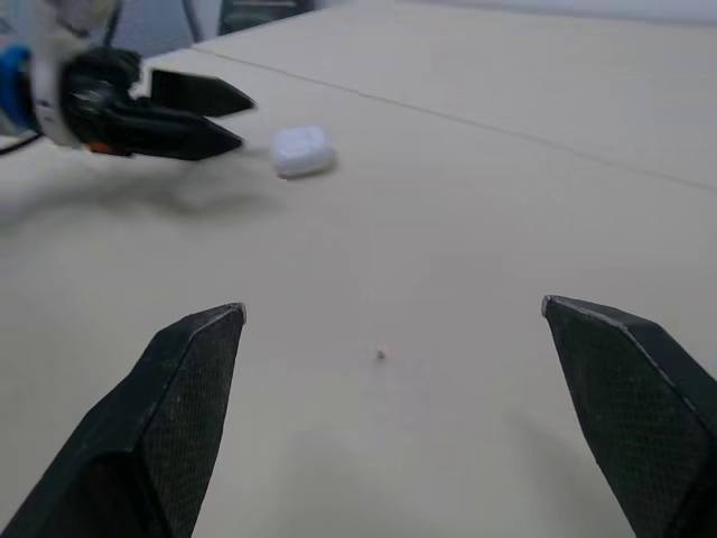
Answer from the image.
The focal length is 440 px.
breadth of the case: 4 centimeters
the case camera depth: 31 centimeters
